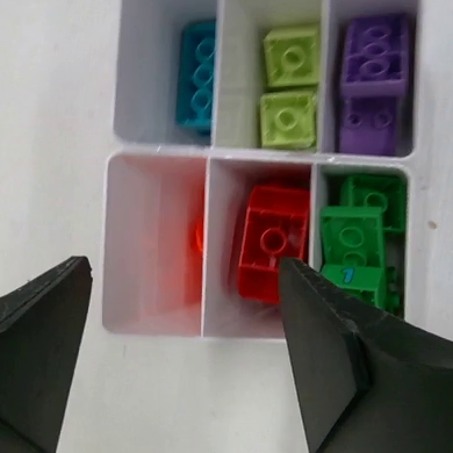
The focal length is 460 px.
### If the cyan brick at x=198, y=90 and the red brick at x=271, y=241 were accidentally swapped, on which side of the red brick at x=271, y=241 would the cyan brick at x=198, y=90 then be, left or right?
right

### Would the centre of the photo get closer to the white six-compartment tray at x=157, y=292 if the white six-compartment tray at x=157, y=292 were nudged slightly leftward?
no

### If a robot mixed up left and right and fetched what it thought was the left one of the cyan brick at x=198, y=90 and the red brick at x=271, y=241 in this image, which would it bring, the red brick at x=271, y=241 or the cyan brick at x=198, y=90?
the red brick

